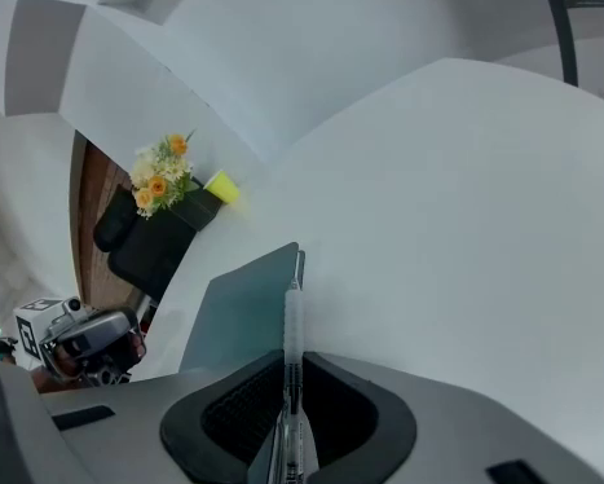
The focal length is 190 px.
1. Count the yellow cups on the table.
One yellow cup
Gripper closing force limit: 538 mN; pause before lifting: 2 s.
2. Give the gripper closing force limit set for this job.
The gripper closing force limit is 538 mN.
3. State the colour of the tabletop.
The tabletop is white.
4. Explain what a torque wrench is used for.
A torque wrench is used to tighten a bolt or nut to a set torque.
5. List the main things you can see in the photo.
Flowers, a cup, a table, a black chair, a pen-like object and grippers
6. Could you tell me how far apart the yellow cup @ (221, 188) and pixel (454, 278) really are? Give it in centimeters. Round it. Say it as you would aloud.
Fifty-one centimetres.
